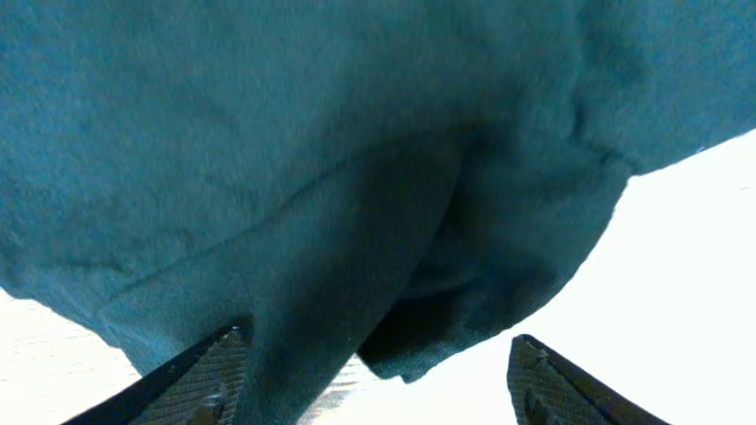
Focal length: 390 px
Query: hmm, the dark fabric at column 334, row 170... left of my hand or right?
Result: Left
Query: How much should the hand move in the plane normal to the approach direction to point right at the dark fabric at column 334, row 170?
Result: 1.2 centimeters to the left; 3.5 centimeters up
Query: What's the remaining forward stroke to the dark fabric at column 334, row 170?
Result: Around 3.4 centimeters
